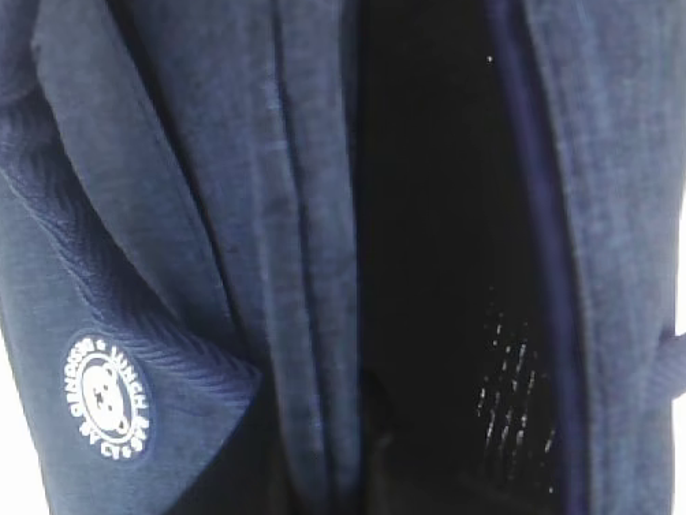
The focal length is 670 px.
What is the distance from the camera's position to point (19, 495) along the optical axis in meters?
0.282

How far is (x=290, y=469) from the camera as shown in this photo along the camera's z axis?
0.085m

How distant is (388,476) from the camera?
0.274ft

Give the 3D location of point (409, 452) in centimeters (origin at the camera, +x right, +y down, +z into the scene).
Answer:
(0.9, 2.6, 9.0)

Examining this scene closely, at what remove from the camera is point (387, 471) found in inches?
3.33

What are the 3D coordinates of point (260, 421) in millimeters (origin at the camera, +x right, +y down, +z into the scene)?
(-12, 24, 97)

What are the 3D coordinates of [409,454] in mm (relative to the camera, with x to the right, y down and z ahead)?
(9, 26, 89)

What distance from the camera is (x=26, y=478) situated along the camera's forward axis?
28.2cm

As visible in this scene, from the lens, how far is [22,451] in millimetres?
280

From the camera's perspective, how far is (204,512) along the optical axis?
0.075 m

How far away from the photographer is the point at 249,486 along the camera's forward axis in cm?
8.0

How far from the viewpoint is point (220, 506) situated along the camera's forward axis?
0.251ft
